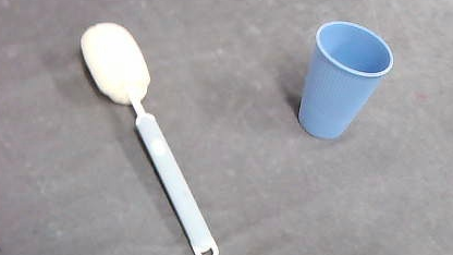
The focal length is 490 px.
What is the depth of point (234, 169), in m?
0.50
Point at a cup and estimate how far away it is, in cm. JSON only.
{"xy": [340, 70], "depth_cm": 47.8}
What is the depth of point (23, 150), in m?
0.45
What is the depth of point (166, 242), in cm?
42.6
